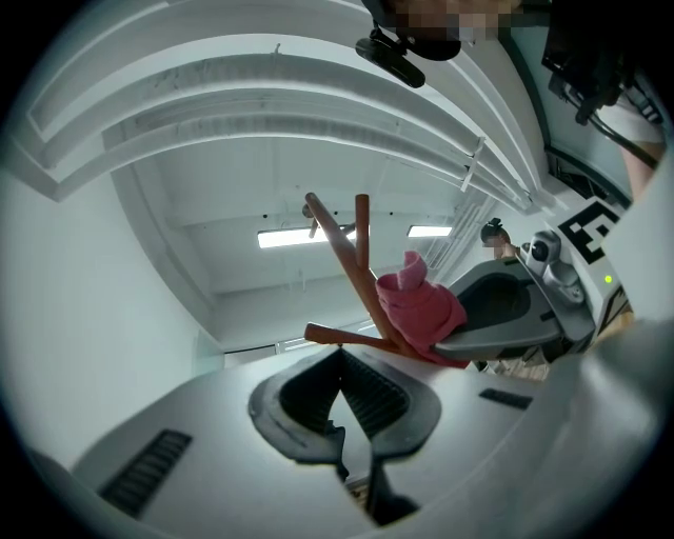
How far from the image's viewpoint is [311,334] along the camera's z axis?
0.466 ft

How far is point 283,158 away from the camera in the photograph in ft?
4.666

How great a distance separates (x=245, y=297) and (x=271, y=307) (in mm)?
520

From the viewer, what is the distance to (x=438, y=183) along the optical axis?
2.141 meters

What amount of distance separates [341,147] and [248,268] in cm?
214.5

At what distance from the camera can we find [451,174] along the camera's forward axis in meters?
0.790

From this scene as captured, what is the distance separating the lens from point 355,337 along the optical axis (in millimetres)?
146

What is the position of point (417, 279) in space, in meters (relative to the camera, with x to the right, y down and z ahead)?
(0.054, 0.007, 0.101)

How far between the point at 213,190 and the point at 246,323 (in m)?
2.015

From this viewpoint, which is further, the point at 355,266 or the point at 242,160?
the point at 242,160

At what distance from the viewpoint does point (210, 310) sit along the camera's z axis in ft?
7.342

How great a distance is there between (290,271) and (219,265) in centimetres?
112.7

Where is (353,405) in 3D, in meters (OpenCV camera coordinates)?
(0.010, 0.090, 0.085)

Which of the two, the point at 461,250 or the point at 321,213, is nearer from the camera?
the point at 321,213

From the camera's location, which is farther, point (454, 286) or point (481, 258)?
point (481, 258)

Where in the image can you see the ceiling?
(263,126)

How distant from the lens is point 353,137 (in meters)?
0.527

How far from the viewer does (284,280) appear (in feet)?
9.088
